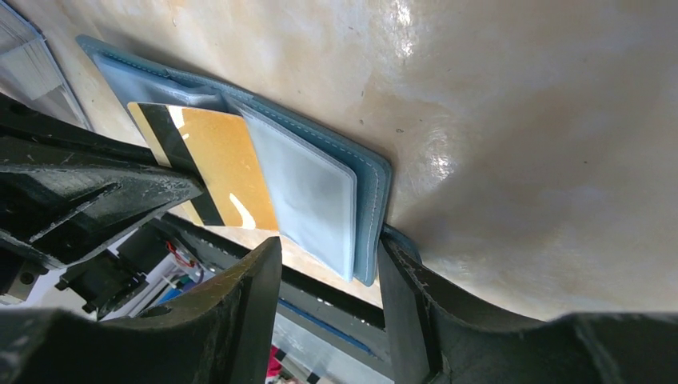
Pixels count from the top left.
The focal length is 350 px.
**Question:** Hey, which is nearer the camera, the spot at (x=366, y=139) or the spot at (x=96, y=168)? Return JSON.
**Answer:** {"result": "spot at (x=366, y=139)"}

**Question:** Hey, which is nearer the camera, the spot at (x=584, y=82) or the spot at (x=47, y=207)? Return JSON.
**Answer:** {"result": "spot at (x=584, y=82)"}

**Question:** Hey, which is nearer the camera, the spot at (x=42, y=82) or the spot at (x=137, y=54)? Return JSON.
**Answer:** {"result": "spot at (x=137, y=54)"}

**Question:** Is the separation between the spot at (x=73, y=127) and the camera under 11 in? Return JSON.
**Answer:** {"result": true}

**Question:** What is the true 3D distance from the spot at (x=137, y=54) to the spot at (x=42, y=82)? Report lengths in inches. Return JSON.
**Answer:** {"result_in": 5.5}

**Question:** What's the straight distance from the spot at (x=73, y=127) over to the spot at (x=96, y=168)? Report lengths in inches. Return JSON.
**Answer:** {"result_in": 1.1}

